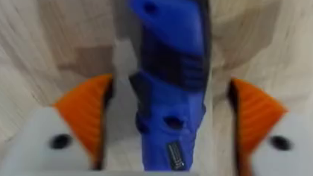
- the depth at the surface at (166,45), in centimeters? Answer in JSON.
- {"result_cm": 14.9}
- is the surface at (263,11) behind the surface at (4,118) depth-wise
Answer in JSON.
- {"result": false}
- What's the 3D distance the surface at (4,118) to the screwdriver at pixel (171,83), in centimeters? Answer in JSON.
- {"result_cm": 15.4}
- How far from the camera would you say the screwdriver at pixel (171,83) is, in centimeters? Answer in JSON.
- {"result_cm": 16.0}
